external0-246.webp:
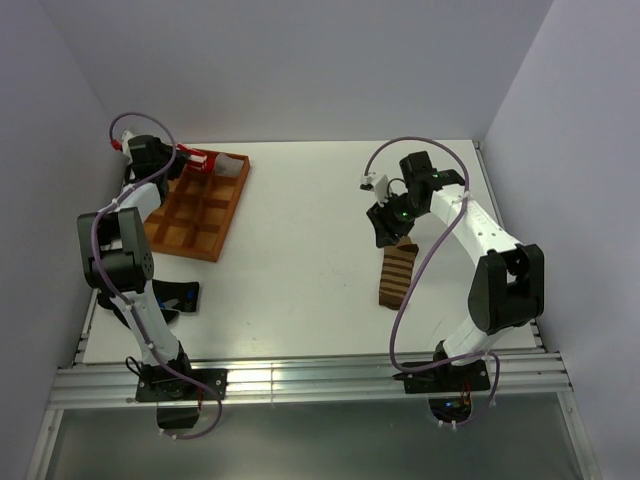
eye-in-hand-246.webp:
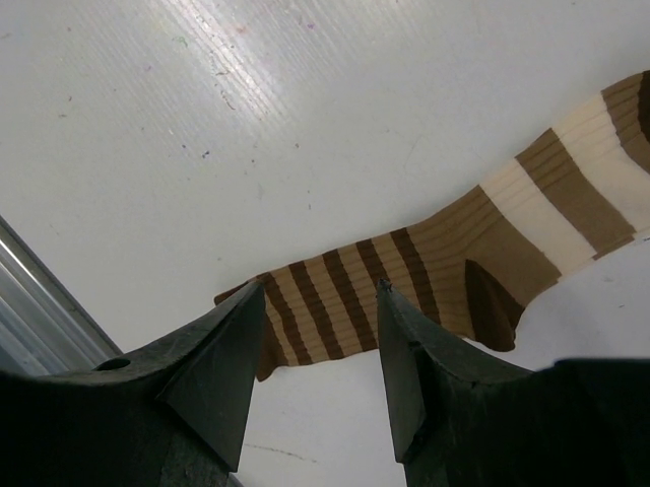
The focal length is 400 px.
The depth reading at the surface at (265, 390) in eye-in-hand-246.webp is 32 cm.
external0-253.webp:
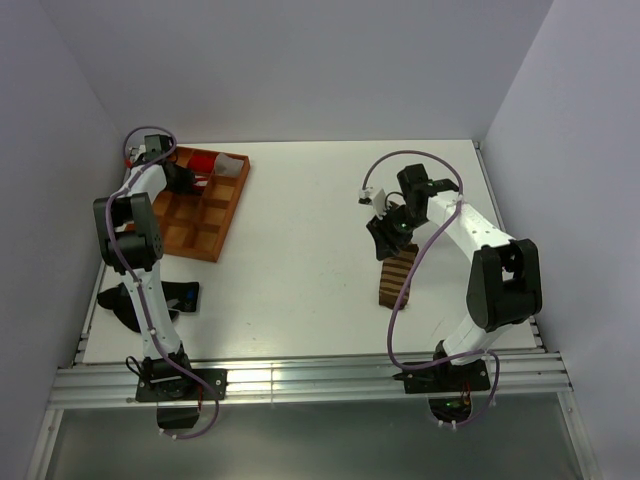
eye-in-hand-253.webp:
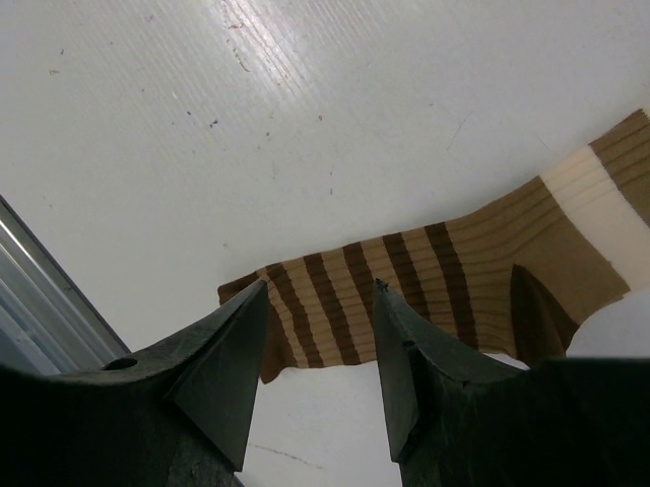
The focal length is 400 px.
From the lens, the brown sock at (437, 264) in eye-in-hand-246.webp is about 25 cm away.
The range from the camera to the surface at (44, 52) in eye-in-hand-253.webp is 24 cm.
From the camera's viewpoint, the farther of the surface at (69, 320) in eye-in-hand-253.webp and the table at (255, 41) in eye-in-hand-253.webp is the surface at (69, 320) in eye-in-hand-253.webp.
